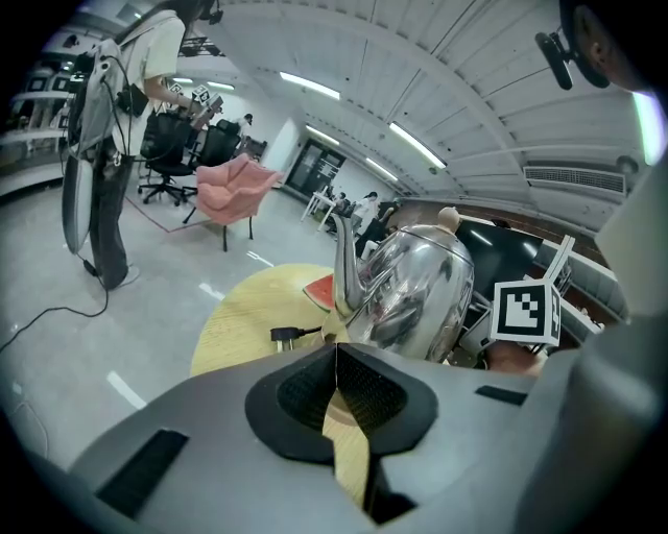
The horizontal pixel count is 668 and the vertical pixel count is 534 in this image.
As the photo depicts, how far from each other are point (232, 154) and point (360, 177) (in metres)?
3.98

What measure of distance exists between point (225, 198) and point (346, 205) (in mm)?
4273

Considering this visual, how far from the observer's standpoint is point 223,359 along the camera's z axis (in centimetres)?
13.8

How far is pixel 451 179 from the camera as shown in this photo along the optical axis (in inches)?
117.09

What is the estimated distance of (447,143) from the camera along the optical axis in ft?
6.65

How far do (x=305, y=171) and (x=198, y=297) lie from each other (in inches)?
200.19

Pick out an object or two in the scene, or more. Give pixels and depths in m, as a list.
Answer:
- black plug [285,336]: 0.186 m

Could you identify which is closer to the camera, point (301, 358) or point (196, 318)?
point (301, 358)

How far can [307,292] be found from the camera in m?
0.31

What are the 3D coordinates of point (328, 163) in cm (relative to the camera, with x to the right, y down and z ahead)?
(-20.4, -333.1, 460.0)

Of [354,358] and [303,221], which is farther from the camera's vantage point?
[303,221]

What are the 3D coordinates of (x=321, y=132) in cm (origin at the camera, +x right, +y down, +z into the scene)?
(-39.1, -414.9, 406.6)

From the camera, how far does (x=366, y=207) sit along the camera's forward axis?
3.62 m

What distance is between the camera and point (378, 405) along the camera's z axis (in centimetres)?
6.6

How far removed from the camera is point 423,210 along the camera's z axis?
14.728ft

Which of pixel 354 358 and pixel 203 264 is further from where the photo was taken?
pixel 203 264

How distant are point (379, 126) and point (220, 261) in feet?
12.75

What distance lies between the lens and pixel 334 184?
489.3 centimetres
